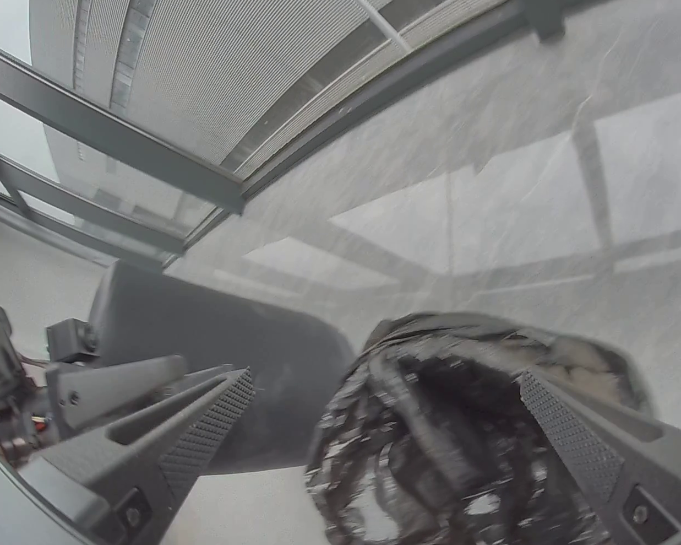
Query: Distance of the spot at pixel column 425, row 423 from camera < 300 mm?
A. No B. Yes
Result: B
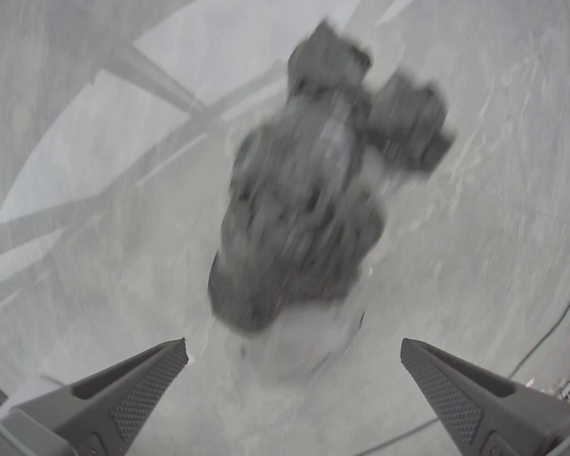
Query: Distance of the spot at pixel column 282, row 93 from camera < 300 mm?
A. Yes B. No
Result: A
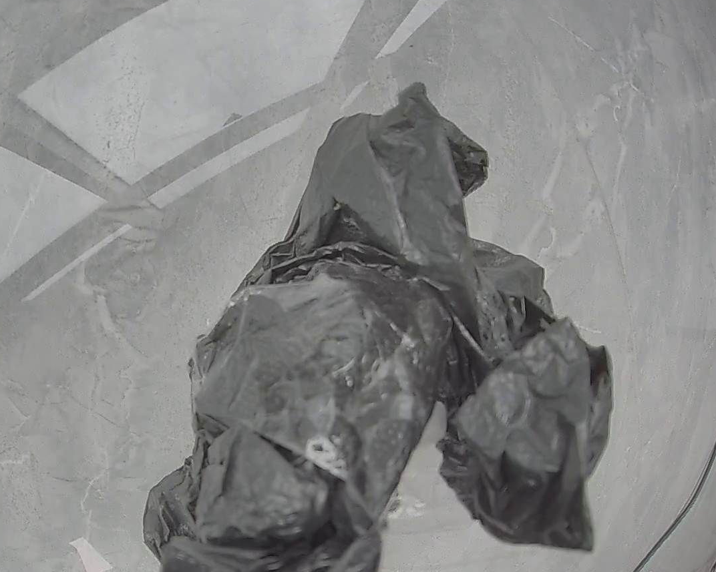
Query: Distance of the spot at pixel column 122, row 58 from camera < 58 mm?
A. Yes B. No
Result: B
